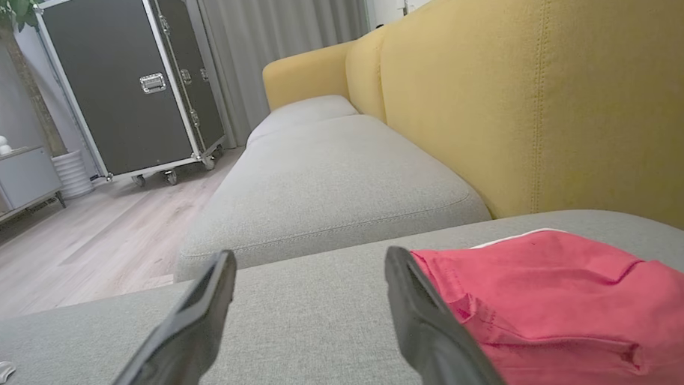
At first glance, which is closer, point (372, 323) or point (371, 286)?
point (372, 323)

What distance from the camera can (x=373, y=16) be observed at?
3.106 meters

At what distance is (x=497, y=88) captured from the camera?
59.6cm

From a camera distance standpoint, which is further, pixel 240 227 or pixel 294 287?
pixel 240 227

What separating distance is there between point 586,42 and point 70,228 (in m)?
2.503

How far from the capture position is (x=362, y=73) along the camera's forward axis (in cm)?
184.4

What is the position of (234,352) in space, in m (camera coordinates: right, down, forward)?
(-0.084, 0.125, 0.273)

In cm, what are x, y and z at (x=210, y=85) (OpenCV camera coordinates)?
(-115.9, -93.1, 325.0)

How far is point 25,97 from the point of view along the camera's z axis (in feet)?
9.305

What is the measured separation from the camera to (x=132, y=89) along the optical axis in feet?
7.700

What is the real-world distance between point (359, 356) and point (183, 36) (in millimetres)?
3090

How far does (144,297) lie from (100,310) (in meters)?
0.051

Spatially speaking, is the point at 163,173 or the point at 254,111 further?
the point at 254,111

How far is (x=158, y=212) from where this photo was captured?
2.000 meters

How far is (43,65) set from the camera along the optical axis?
3070 millimetres

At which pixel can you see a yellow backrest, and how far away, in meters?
(537, 67), 0.522 meters

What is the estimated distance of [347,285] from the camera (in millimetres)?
346

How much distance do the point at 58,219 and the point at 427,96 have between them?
2557mm

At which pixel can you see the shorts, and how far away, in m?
(575, 314), 0.212 m
